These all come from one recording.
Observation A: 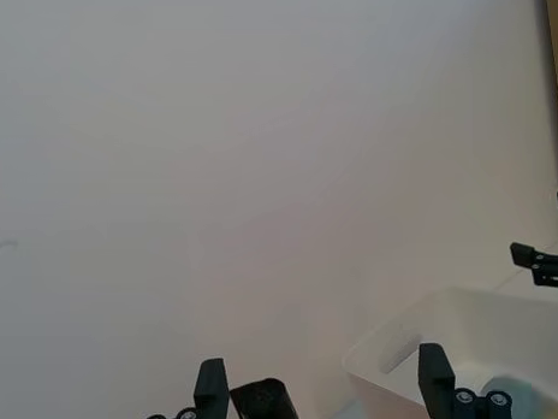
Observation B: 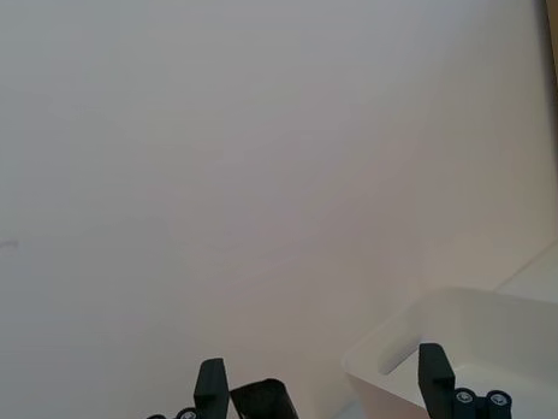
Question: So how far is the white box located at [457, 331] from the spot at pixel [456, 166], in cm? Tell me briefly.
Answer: Best guess: 23.8 centimetres.

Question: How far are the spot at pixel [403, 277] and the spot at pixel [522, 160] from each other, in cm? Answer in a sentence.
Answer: I get 31.7 centimetres.

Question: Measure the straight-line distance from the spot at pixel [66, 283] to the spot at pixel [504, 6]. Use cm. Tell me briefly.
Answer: 70.8 centimetres or so.

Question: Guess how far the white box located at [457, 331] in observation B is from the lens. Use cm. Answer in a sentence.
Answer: It's 59.3 centimetres away.

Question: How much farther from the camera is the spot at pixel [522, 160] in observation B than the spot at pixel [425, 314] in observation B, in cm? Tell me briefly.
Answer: Around 18.8 centimetres deeper.

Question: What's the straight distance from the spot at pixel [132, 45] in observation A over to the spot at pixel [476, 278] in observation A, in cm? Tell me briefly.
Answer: ~59.1 centimetres

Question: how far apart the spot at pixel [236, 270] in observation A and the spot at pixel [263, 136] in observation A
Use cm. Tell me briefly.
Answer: ~14.8 centimetres

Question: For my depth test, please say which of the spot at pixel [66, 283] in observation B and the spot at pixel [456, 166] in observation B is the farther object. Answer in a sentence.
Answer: The spot at pixel [456, 166] in observation B is farther.

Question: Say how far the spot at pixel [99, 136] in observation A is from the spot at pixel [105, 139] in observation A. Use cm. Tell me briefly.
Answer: Just about 0.5 centimetres.

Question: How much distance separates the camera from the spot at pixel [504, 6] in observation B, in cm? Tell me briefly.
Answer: Roughly 70.4 centimetres.

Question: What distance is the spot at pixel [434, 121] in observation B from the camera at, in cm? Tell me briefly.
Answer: Depth: 65.1 centimetres.

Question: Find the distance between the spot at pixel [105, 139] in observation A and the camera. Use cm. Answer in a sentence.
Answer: I'd say 43.7 centimetres.

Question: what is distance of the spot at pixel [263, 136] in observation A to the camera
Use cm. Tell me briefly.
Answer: Close to 52.0 centimetres.

